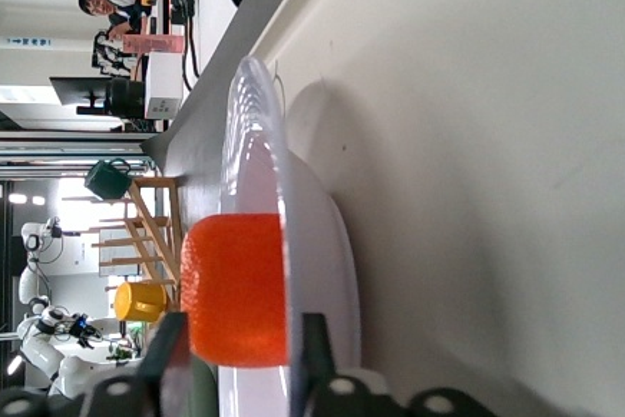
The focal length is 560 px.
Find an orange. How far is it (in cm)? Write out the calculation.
Location: (231, 270)
Opposite edges: (230, 213), (235, 365)
Size in pixels = sqrt((235 - 230)^2 + (365 - 213)^2) = 152 px
Actual size: about 5.9 cm
Depth = focal length * actual size / size in pixels = 560 * 5.9 / 152 = 21.7 cm
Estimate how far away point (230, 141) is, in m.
0.327
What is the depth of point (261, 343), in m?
0.208
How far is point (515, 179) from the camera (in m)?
0.129
